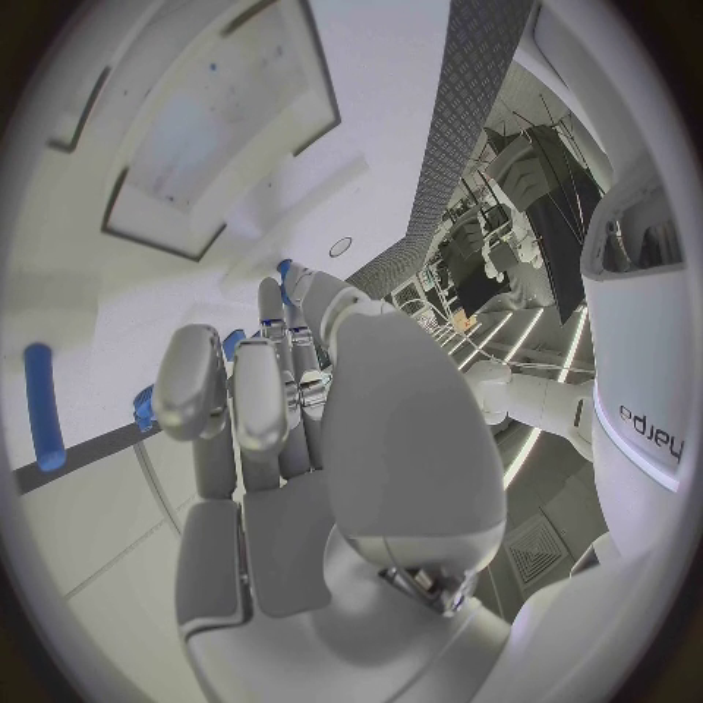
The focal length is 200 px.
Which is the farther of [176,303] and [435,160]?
[435,160]

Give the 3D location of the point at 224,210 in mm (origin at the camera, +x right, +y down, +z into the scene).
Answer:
(-49, -46, 65)

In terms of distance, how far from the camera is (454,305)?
9.143 feet

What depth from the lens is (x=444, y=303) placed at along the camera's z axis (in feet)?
9.150

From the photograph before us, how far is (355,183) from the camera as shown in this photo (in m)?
0.099

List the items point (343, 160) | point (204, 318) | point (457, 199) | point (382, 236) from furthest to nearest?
1. point (457, 199)
2. point (382, 236)
3. point (204, 318)
4. point (343, 160)

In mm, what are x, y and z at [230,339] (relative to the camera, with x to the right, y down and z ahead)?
(-104, -8, 164)

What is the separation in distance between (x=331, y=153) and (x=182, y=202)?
63 millimetres

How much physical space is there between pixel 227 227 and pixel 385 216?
0.427 feet

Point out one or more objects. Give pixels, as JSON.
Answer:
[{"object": "loose blue peg", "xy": [46, 403]}]

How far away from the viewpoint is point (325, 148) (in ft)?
0.222

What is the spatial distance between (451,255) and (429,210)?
240.7cm

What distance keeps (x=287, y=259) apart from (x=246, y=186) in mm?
64

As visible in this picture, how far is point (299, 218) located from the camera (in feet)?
0.328

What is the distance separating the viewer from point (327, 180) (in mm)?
86

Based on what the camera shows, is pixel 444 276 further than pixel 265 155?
Yes

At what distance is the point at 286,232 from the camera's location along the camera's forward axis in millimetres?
102

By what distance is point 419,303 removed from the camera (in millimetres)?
2318
